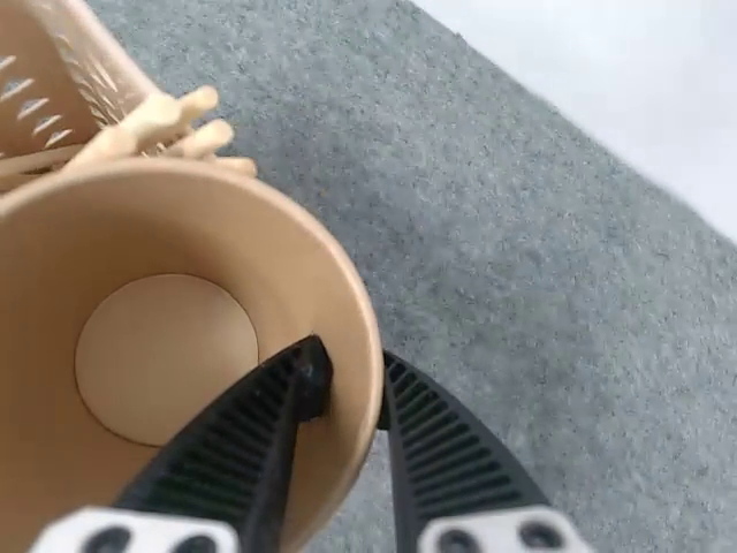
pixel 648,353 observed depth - 32.9cm
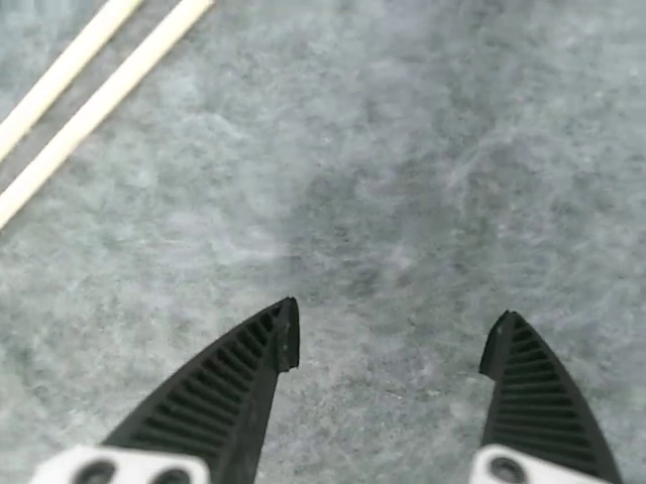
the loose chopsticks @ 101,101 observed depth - 13.1cm
